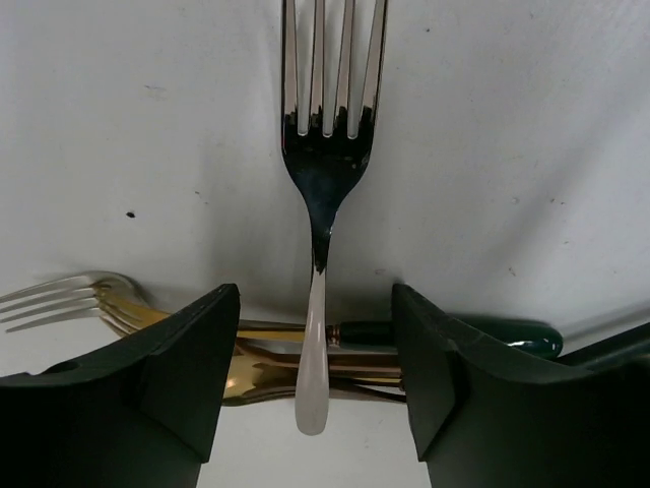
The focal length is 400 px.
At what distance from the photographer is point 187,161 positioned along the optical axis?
4.89 inches

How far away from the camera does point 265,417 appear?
0.735 ft

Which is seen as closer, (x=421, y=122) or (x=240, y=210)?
(x=421, y=122)

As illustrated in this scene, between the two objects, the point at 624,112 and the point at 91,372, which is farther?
the point at 624,112

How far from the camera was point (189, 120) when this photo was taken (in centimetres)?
11.6

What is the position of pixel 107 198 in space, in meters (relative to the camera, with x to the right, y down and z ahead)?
(-0.077, -0.018, 0.138)

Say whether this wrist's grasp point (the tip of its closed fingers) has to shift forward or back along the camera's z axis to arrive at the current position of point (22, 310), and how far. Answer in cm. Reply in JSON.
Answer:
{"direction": "forward", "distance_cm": 4.0}

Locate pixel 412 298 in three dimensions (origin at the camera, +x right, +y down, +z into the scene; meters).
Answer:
(0.026, 0.015, 0.124)

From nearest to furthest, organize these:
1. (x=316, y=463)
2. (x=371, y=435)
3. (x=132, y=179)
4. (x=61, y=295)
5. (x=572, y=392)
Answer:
(x=572, y=392) → (x=132, y=179) → (x=61, y=295) → (x=371, y=435) → (x=316, y=463)

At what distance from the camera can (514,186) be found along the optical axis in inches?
4.55

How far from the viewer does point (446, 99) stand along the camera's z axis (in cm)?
10.3

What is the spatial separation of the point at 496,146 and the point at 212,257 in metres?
0.103

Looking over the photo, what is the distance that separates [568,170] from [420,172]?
41 millimetres

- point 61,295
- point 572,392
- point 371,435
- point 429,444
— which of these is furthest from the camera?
point 371,435

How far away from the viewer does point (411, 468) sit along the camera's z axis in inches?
9.49

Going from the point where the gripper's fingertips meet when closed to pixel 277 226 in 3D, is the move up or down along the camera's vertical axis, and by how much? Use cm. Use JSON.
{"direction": "up", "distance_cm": 2.4}

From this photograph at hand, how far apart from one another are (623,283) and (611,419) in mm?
117

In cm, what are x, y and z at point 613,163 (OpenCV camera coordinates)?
(7.8, -2.4, 10.7)

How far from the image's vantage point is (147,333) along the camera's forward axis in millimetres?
96

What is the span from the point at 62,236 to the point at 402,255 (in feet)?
0.427

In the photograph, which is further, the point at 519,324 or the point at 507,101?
the point at 519,324

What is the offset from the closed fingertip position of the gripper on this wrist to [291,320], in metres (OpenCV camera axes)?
(-0.009, 0.013, 0.017)

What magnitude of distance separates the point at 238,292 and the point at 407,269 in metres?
0.065

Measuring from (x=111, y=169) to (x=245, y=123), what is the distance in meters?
0.051

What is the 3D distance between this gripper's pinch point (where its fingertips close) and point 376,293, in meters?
0.024

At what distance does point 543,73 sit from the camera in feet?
0.314

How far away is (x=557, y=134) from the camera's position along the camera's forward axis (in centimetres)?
10.5
